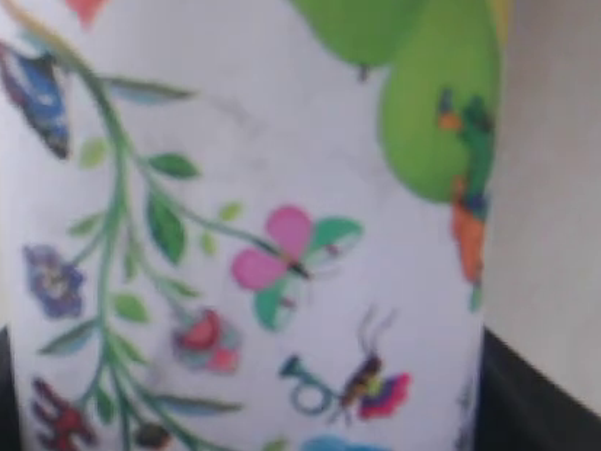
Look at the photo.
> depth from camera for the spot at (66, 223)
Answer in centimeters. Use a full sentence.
The spot at (66, 223) sits 7.4 centimeters from the camera.
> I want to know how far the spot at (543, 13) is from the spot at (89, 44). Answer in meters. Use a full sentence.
The distance from the spot at (543, 13) to the spot at (89, 44) is 0.078 meters.
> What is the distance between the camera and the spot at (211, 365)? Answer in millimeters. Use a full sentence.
From where the picture was taken, the spot at (211, 365) is about 79 millimeters away.
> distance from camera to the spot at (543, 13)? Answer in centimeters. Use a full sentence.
From the lens, the spot at (543, 13) is about 11.5 centimeters away.
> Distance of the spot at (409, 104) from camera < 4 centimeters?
No
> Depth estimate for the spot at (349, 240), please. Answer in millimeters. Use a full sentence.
Seen from the camera, the spot at (349, 240) lies at a depth of 77 millimeters.
